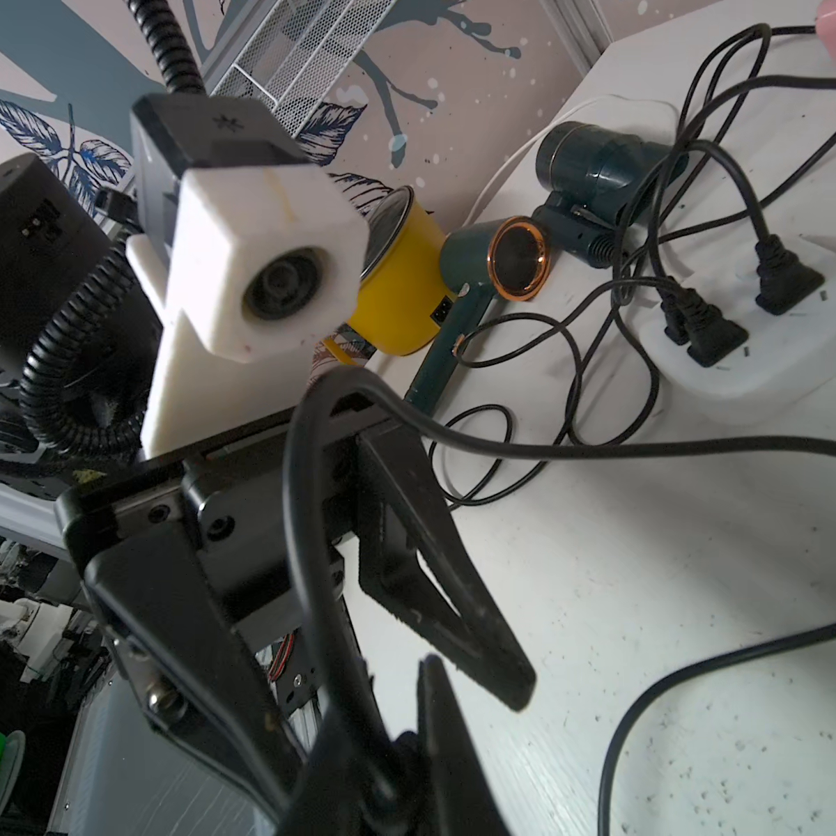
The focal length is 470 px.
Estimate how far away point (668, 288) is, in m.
0.259
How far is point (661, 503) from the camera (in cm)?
28.3
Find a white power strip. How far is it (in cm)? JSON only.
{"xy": [807, 343], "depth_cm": 23.9}
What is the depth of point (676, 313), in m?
0.280
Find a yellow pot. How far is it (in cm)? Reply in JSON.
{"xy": [407, 300], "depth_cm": 54.3}
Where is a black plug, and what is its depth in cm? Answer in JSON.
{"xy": [788, 280], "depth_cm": 24.6}
